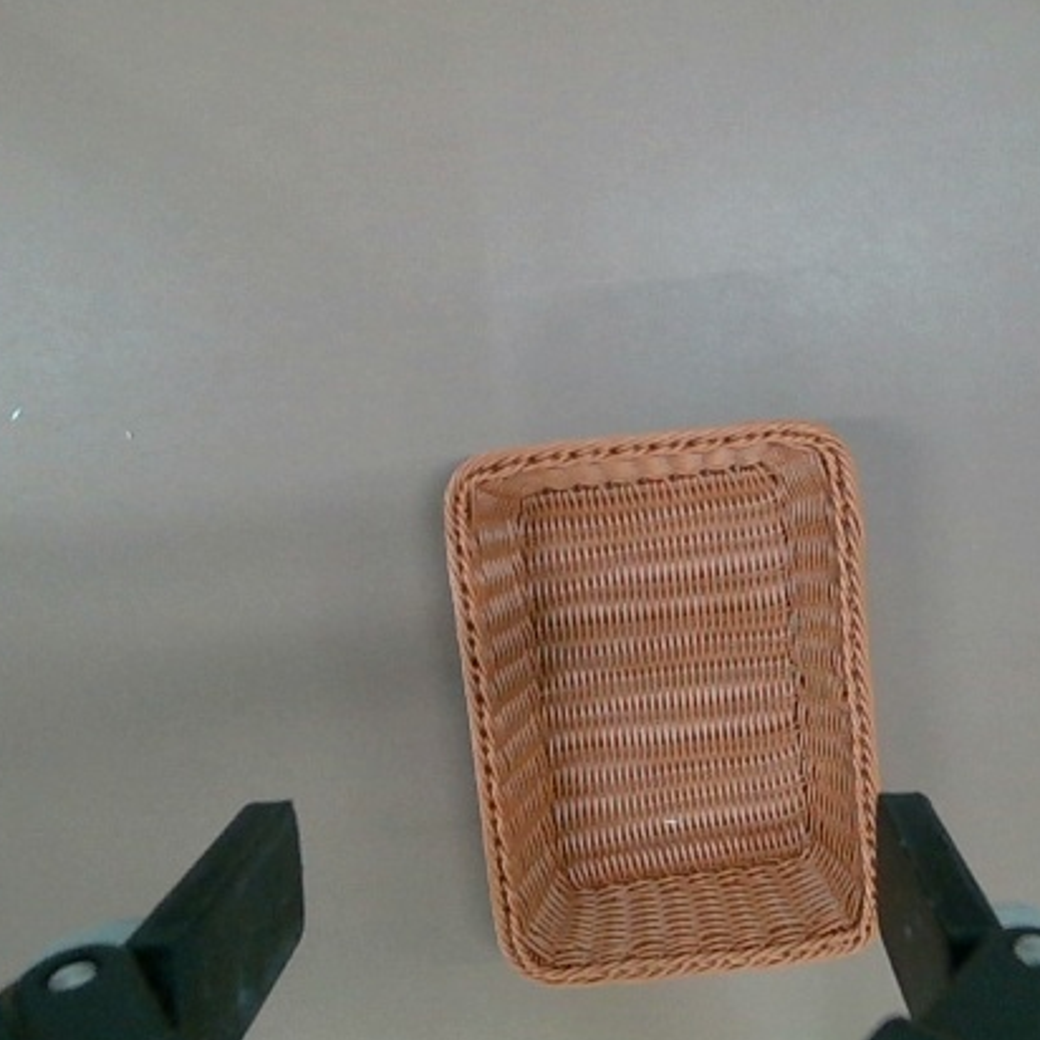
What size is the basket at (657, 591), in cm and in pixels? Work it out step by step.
True span ≈ 33.3 cm
Edge pixels: (644, 438), (698, 970)
Span in pixels = √((698 - 644)² + (970 - 438)²) = 535 px
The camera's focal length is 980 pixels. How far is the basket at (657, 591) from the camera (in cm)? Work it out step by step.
Depth = focal length × true span / span in pixels = 980 × 33.3 / 535 = 61.0 cm
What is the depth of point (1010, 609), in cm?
63.8
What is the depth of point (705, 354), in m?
0.621
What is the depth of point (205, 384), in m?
0.624
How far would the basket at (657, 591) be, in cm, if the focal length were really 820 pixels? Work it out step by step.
Depth = focal length × true span / span in pixels = 820 × 33.3 / 535 = 51.0 cm
